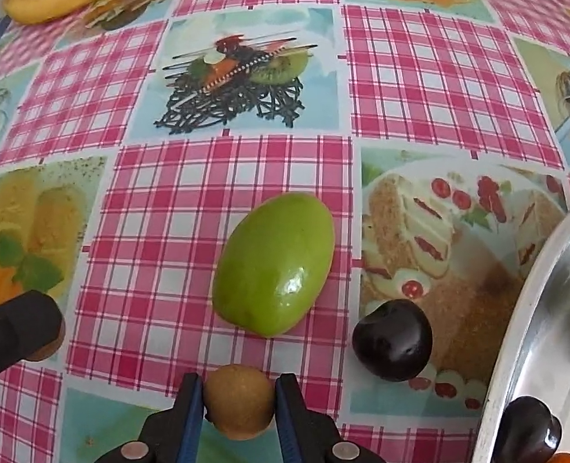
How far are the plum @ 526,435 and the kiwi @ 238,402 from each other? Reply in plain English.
The plum @ 526,435 and the kiwi @ 238,402 sit about 10.3 cm from each other.
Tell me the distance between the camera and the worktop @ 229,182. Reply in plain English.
The estimated depth of the worktop @ 229,182 from the camera is 16.3 cm.
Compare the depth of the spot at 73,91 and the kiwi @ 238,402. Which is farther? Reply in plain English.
Checking the spot at 73,91 against the kiwi @ 238,402, the farther from the camera turns out to be the spot at 73,91.
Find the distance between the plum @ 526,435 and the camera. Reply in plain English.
Looking through the camera, the plum @ 526,435 is about 8.7 cm away.
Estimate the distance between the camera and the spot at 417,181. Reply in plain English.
The camera's distance to the spot at 417,181 comes out to 15.4 cm.
